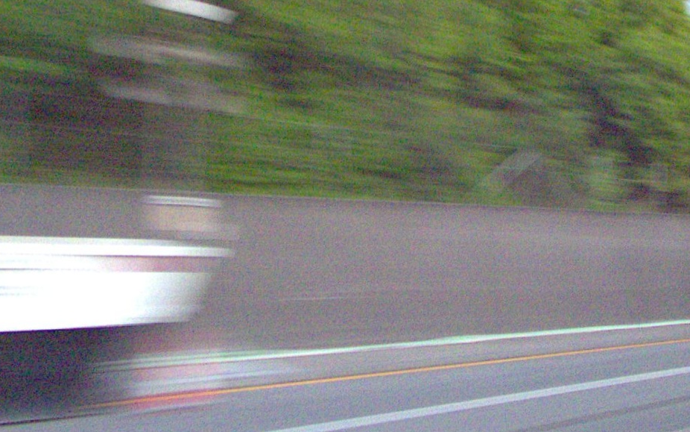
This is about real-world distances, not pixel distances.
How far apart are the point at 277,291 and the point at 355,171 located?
3770 millimetres

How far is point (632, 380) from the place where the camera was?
8.47 meters

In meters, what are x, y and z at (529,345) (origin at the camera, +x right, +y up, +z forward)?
(2.97, -2.00, 11.53)

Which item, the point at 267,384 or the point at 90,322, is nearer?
the point at 90,322

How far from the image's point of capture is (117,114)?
1302 centimetres

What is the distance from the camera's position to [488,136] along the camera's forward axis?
16890 millimetres

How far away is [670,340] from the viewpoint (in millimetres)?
12884

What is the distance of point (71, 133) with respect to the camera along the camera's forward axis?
12.4 meters

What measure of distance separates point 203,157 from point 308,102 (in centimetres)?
277

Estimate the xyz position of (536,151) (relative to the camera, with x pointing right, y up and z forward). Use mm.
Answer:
(4379, 1439, 16503)

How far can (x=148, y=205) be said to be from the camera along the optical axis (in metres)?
9.90

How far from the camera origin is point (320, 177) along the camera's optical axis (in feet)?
44.4

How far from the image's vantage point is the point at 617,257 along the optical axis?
14.8 m

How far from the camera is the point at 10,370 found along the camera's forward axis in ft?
22.4

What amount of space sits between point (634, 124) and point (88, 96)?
51.6 ft

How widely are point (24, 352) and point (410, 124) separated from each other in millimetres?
10140

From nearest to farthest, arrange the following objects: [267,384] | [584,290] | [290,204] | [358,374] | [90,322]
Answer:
[90,322] < [267,384] < [358,374] < [290,204] < [584,290]

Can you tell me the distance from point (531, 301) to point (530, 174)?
6635 millimetres

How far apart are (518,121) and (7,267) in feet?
48.3

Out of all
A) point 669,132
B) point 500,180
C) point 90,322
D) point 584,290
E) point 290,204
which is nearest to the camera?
point 90,322

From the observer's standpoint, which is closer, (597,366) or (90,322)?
(90,322)

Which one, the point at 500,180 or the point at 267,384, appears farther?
the point at 500,180

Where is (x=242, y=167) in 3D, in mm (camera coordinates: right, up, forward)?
(-1613, 743, 12529)
